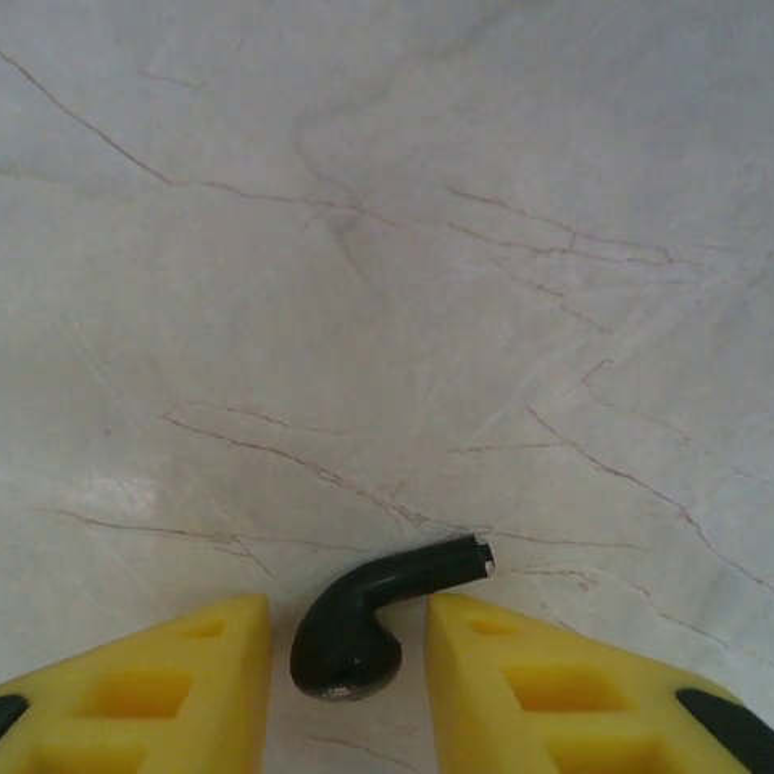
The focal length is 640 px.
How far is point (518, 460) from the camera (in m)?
0.09
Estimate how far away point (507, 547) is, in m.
0.09
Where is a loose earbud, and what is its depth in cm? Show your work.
Location: (347, 649)
Edge pixels: (303, 693), (447, 539)
Apparent size = sqrt((447 - 303)^2 + (693 - 539)^2) = 211 px
Actual size: about 3.0 cm
Depth = focal length * actual size / apparent size = 640 * 3.0 / 211 = 9.1 cm
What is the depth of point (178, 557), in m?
0.09
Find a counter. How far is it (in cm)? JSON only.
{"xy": [312, 242], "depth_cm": 8.3}
